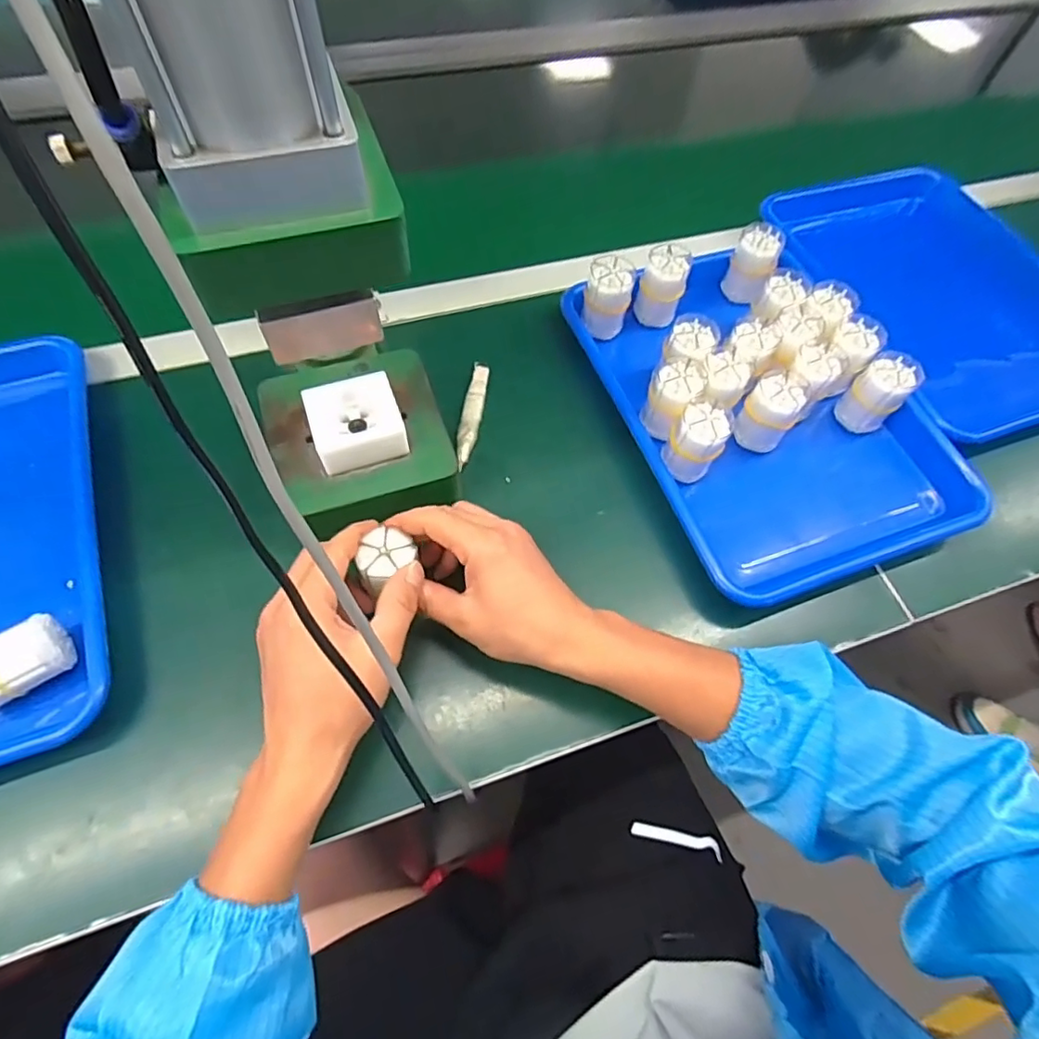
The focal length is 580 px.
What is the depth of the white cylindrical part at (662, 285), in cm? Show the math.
Opposite edges: (672, 243), (651, 327)
Real span parallel to the image plane ≈ 7.8 cm
Apparent span = √((672 − 651)² + (327 − 243)²) = 87 px
Distance = focal length × real span ÷ apparent span = 580 × 7.8 ÷ 87 = 52.0 cm
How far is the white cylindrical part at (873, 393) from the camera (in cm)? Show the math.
Opposite edges: (843, 427), (912, 359)
Real span parallel to the image plane ≈ 8.1 cm
Apparent span = √((912 − 843)² + (427 − 359)²) = 97 px
Distance = focal length × real span ÷ apparent span = 580 × 8.1 ÷ 97 = 48.4 cm
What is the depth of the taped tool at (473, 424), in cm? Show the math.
Opposite edges: (483, 364), (459, 471)
Real span parallel to the image plane ≈ 9.2 cm
Apparent span = √((483 − 459)² + (471 − 364)²) = 110 px
Distance = focal length × real span ÷ apparent span = 580 × 9.2 ÷ 110 = 48.5 cm
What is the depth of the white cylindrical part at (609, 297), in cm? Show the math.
Opposite edges: (617, 255), (596, 340)
Real span parallel to the image plane ≈ 7.7 cm
Apparent span = √((617 − 596)² + (340 − 255)²) = 88 px
Distance = focal length × real span ÷ apparent span = 580 × 7.7 ÷ 88 = 50.8 cm
